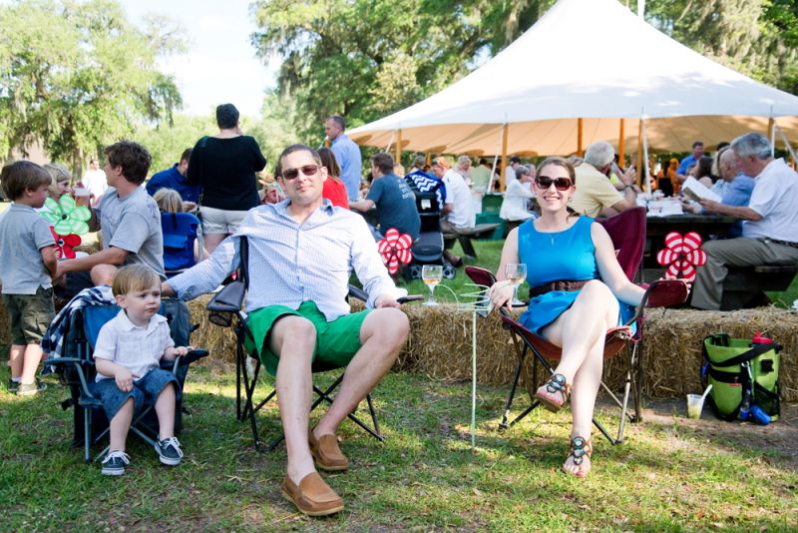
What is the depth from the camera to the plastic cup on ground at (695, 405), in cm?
379.5
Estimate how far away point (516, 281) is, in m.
3.277
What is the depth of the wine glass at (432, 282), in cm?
356.1
